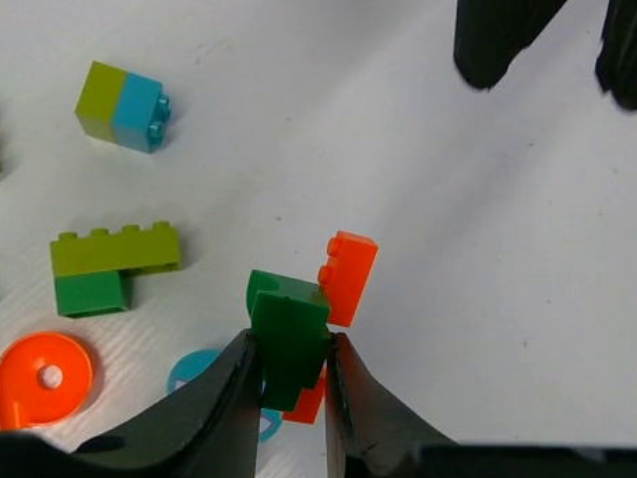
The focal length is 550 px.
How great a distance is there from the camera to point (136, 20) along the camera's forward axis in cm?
34.1

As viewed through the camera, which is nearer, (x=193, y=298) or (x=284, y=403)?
(x=284, y=403)

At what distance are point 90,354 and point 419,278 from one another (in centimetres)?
20.0

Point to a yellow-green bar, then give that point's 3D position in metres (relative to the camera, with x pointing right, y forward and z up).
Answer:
(115, 250), at (-0.105, 0.281, -0.006)

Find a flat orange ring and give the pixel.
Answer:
[41,379]

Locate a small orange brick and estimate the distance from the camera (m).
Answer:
(348, 277), 0.143 m

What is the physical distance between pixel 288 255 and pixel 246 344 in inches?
8.18

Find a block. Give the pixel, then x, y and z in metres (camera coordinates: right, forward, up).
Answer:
(122, 105), at (-0.105, 0.297, 0.071)

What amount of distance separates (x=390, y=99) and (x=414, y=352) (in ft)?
0.541

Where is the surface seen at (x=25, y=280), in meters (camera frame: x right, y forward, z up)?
(-0.162, 0.298, -0.023)

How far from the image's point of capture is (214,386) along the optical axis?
0.099 m

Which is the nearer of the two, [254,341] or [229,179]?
[254,341]

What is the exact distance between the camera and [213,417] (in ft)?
0.278

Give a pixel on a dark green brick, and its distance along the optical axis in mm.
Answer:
(287, 317), 133 mm

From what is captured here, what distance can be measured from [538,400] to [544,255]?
0.096 metres

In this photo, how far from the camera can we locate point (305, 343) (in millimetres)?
134

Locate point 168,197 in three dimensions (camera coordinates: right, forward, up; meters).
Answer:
(-0.088, 0.324, 0.024)

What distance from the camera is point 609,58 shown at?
10.1 cm

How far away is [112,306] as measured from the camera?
277mm

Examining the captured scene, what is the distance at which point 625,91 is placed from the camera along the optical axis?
0.103 m

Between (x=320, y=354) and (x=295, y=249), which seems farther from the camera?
(x=295, y=249)

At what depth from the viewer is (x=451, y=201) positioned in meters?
0.361
